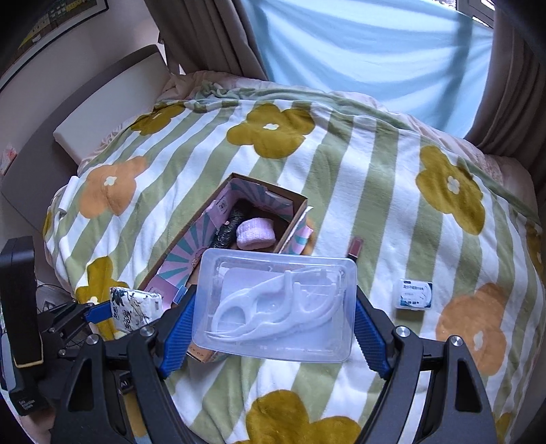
Taking depth into account, pixel (273, 197) and pixel (414, 251) are 12 in apart.
Pixel (414, 251) is at a depth of 14 in.
Pixel (273, 197) lies at roughly 15 in from the camera.
The direct distance between pixel (320, 289) and pixel (387, 222) works out to 14 in.
In this image, the depth of pixel (320, 289) is roughly 4 in.
From pixel (282, 293) to pixel (159, 229) it is 17 in.
